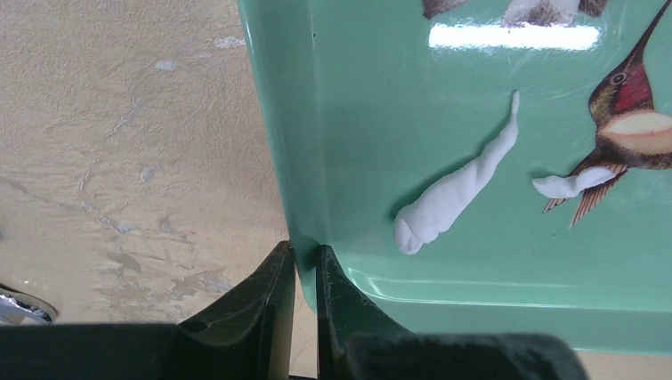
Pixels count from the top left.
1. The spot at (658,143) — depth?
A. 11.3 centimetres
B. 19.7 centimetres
A
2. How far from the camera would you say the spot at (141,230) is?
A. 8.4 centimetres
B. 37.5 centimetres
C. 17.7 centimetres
C
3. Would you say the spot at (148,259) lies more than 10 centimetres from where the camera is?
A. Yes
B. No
A
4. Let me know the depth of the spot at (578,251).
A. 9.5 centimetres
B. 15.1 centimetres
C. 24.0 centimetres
B
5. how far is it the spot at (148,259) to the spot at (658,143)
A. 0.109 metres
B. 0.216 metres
B
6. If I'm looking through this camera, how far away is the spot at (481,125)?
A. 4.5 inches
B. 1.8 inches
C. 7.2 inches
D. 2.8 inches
A
